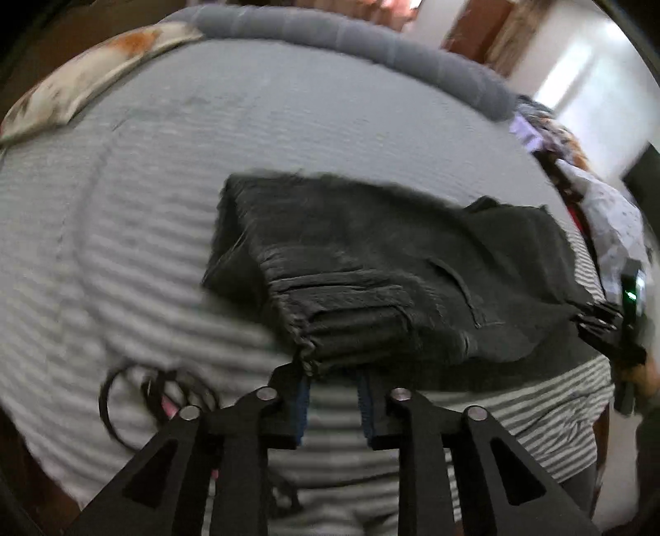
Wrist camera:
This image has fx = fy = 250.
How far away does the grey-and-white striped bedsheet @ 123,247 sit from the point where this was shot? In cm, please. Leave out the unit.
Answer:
15.9
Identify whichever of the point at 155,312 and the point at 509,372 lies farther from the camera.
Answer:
point at 509,372
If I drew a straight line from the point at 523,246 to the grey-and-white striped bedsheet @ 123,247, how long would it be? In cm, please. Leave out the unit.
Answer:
43.4
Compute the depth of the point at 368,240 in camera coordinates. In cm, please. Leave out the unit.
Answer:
18.5
